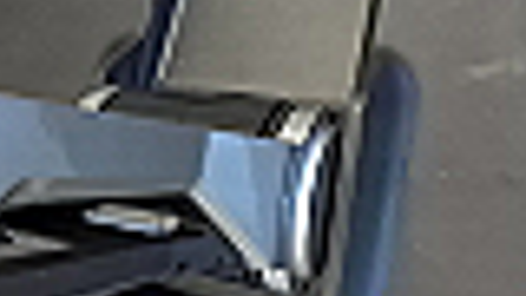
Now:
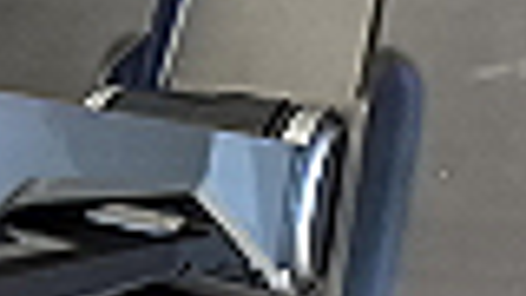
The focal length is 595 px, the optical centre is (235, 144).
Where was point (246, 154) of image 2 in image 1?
[240, 154]
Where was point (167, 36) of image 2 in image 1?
[162, 37]
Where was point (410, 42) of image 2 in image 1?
[405, 42]
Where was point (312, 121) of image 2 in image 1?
[306, 121]
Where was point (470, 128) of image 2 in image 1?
[465, 127]
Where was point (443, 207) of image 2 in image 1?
[439, 206]
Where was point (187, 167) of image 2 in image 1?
[181, 167]
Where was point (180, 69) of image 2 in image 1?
[176, 68]
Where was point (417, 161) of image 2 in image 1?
[413, 160]
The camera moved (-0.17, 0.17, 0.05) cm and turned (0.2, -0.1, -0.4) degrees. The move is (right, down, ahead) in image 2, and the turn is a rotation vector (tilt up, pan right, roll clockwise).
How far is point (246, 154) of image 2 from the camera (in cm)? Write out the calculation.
Same point in image 1: (240, 154)
Lens distortion: small
Without the rotation = (240, 154) rotated by (-0.2, 0.1, 0.4) degrees = (241, 156)
Disparity in x = 241 - 246 = -5 px, too small to triangulate
Depth by eye ≈ 29.9 cm
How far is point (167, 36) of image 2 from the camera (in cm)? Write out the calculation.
Same point in image 1: (162, 37)
Lens distortion: small
Without the rotation = (162, 37) rotated by (-0.2, 0.1, 0.4) degrees = (164, 39)
Disparity in x = 164 - 167 = -3 px, too small to triangulate
Depth by eye ≈ 52.1 cm
